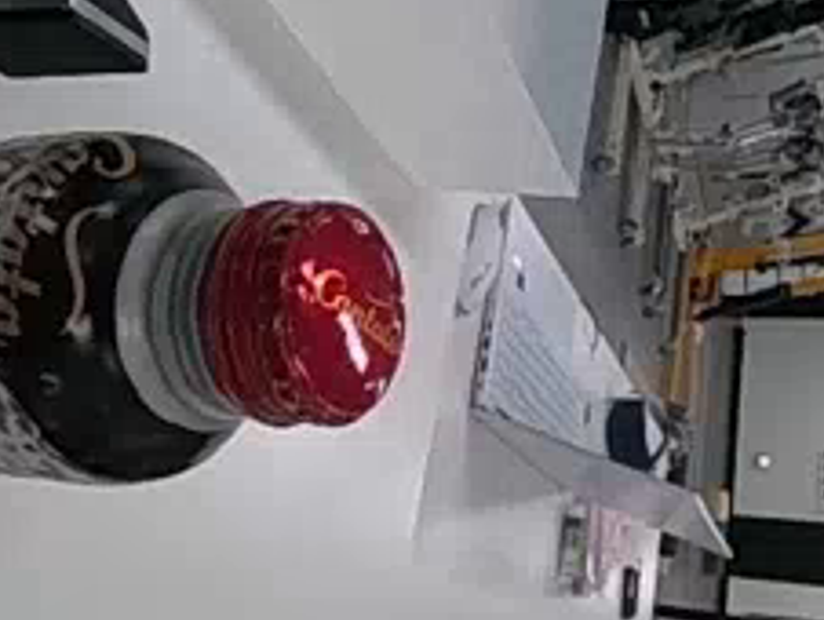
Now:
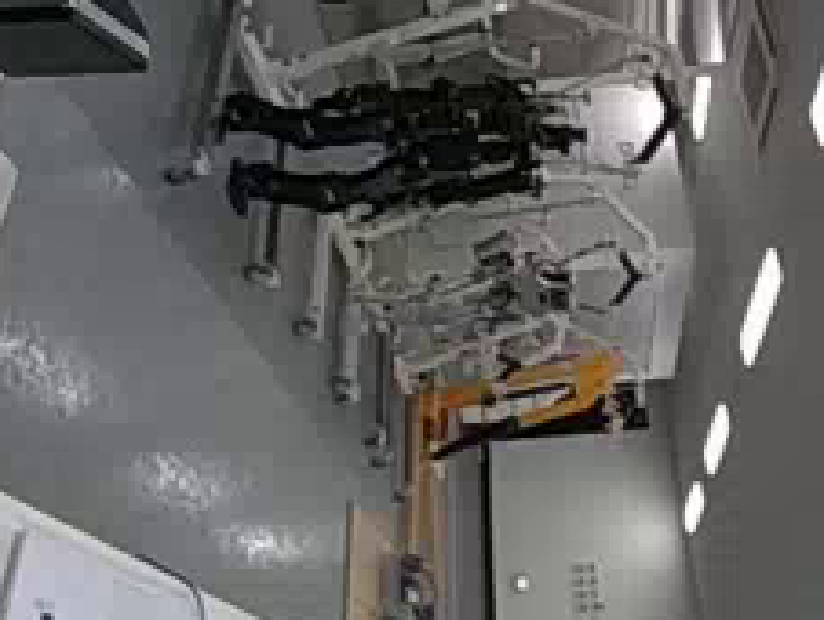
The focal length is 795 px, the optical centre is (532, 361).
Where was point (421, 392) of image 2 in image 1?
[693, 250]
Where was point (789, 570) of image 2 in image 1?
out of view
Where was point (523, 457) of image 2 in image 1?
[778, 338]
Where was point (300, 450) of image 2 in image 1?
[589, 283]
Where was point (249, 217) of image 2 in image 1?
hidden
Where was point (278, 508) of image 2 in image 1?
hidden
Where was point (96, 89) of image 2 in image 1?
out of view
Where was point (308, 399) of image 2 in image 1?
[597, 236]
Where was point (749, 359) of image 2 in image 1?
out of view
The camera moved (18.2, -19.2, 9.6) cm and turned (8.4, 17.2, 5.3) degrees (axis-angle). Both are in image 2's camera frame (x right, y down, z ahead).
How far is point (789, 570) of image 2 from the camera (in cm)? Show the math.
In image 1: out of view, so can't triangulate
Estimated depth ~ 545.0 cm
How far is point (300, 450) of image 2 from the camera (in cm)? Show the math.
In image 1: (589, 283)
Lens distortion: small
With the camera's turn undone = (589, 283) rotated by (-8.4, -17.2, -5.3) degrees = (345, 406)
Disparity in x = 345 - 300 = 45 px
Pixels from centre = 345 - 532 = -187 px
Depth = (focal length * move right - pixels from centre * move ahead) / disparity = (795 * 18.2 - (-187) * 9.6) / 45 = (14469 - (-1795.2)) / 45 = 16264.2 / 45 = 361.4 cm
